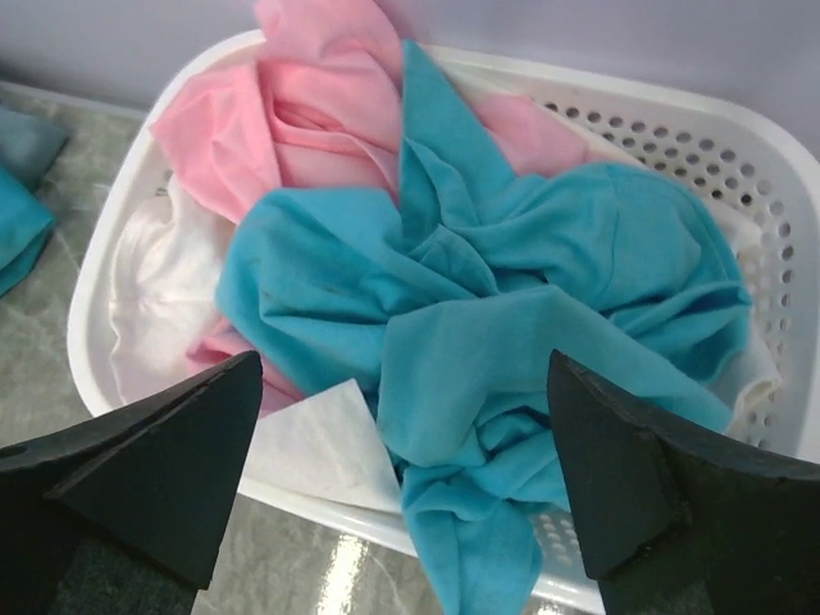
Which side of the image centre has room free of the fabric near column 32, row 140, left or right?

Right.

A crop window starts centred on the image; to move it farther from the fabric near column 32, row 140, should it slide right or left?

Right.

